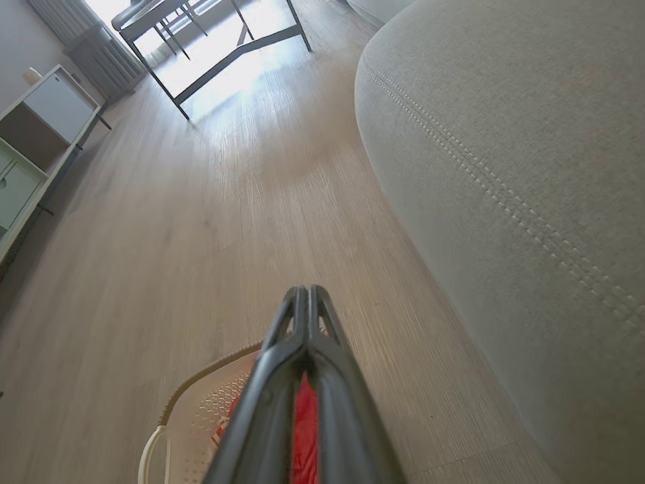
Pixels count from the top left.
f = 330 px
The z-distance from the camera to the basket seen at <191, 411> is 0.446 m.
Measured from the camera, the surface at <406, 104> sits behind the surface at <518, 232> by 0.118 m.
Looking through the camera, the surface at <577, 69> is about 0.222 m away.
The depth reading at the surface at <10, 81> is 2.086 m.
